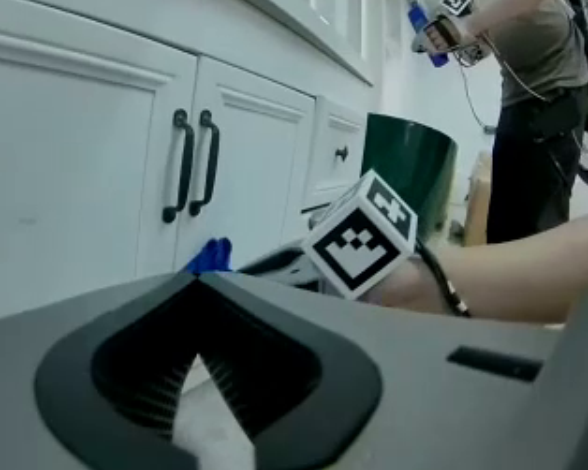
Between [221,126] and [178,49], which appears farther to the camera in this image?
[221,126]

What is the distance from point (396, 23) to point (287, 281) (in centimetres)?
388.5

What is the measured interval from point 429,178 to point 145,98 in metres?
1.013

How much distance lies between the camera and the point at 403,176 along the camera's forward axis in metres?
0.988

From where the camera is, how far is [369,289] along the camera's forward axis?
25.7cm

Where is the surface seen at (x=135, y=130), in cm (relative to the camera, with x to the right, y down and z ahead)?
(-14.5, -9.2, 22.2)

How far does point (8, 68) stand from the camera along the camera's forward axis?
4.19 inches

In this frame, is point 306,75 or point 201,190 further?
point 306,75

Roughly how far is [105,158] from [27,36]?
12.5 centimetres

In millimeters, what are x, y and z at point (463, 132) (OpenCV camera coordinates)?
(2494, -1270, 3867)

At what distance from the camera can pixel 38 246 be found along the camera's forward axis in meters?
0.181

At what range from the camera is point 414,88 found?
3.881 metres

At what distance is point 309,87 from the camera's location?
0.470 m

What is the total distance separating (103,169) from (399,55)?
3.815 m

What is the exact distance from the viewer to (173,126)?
0.838 feet

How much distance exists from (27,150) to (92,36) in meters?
0.112

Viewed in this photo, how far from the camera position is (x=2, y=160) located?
131 millimetres

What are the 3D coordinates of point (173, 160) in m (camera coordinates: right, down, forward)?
(-0.124, -0.075, 0.271)

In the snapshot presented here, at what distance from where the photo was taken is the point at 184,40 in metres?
0.225

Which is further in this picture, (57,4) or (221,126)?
(221,126)

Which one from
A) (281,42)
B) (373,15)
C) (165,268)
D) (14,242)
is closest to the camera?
(14,242)

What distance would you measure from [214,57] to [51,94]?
190 mm

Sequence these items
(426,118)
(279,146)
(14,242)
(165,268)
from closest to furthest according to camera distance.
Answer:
(14,242), (165,268), (279,146), (426,118)
